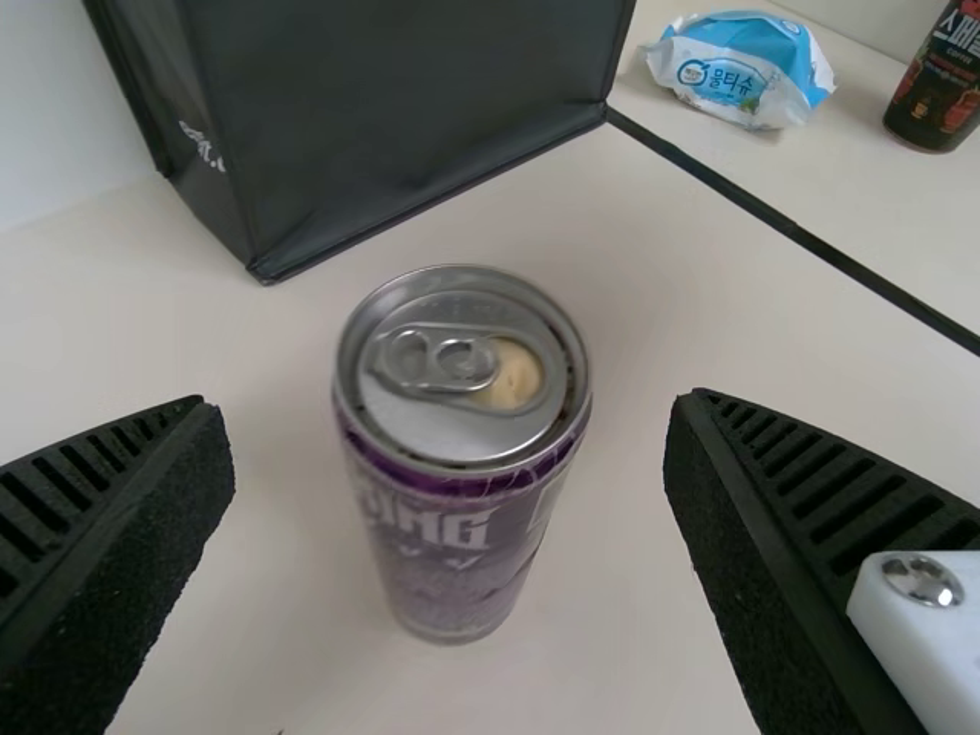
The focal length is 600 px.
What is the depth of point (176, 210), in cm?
35.8
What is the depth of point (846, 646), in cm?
6.4
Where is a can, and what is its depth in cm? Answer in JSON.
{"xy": [464, 394], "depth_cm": 12.6}
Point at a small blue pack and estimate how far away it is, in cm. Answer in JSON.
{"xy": [751, 68], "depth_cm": 43.1}
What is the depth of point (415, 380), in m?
0.13
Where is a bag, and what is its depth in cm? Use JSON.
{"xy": [308, 123], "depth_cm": 28.5}
